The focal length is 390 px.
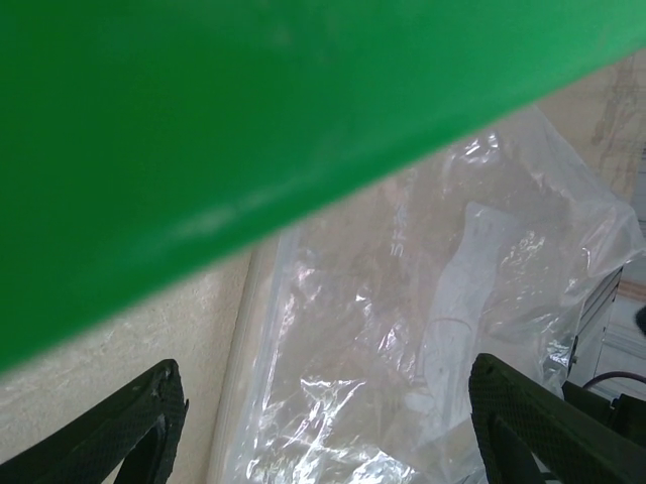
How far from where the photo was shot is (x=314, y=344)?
0.176 meters

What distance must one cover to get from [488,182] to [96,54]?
8.61 inches

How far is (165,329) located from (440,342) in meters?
0.191

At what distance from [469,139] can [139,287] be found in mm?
184

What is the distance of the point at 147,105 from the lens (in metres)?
0.103

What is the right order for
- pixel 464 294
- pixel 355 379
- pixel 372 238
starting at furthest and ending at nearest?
1. pixel 464 294
2. pixel 355 379
3. pixel 372 238

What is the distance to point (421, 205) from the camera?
0.202m

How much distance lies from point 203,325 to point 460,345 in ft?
0.693

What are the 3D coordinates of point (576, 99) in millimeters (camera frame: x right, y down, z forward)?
(202, -110, 305)

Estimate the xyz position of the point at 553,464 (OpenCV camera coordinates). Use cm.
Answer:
(4.2, 4.1, 7.0)

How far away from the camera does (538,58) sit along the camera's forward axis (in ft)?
0.788

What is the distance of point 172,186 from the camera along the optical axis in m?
0.113

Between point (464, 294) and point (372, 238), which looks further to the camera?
point (464, 294)

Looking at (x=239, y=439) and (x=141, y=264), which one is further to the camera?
(x=239, y=439)

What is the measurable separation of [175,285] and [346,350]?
0.329 ft

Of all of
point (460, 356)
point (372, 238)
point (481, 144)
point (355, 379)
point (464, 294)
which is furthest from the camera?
point (460, 356)

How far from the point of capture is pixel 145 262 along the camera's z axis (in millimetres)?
114

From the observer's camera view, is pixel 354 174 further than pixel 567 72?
No

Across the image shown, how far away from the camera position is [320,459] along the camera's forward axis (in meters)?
0.205

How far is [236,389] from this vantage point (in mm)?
153

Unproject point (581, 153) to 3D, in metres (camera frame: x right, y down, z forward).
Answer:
(0.234, -0.076, 0.347)

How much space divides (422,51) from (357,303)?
4.54 inches

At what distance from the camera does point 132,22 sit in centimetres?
9.5
